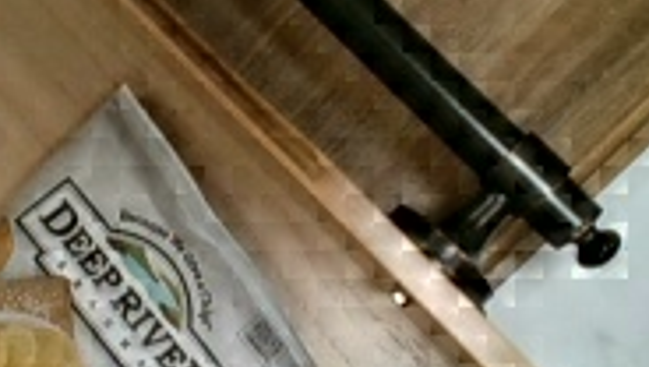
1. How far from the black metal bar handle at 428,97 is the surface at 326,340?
109 mm
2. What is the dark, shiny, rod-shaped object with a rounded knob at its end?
A metal bar handle
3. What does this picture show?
A Deep River snack bag lies in what looks like an open wooden drawer with a dark bar handle on its front.
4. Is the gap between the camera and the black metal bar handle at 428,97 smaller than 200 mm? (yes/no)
no
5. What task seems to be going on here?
A snack bag seems to be being put into or taken out of a wooden drawer.
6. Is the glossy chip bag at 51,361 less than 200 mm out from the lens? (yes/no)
no
